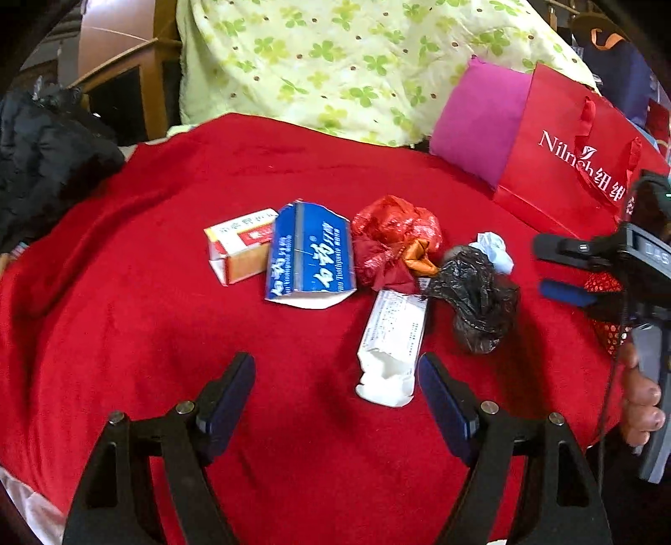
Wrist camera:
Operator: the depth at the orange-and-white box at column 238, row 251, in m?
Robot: approx. 0.225 metres
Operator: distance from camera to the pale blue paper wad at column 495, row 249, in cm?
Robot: approx. 26.1 centimetres
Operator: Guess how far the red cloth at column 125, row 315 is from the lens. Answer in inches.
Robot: approx. 8.0 inches
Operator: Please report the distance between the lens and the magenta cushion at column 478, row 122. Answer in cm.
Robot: approx. 45.3 centimetres
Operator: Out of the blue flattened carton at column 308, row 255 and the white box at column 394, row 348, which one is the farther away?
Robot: the blue flattened carton
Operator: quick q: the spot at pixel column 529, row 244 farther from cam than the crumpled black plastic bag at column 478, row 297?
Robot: yes
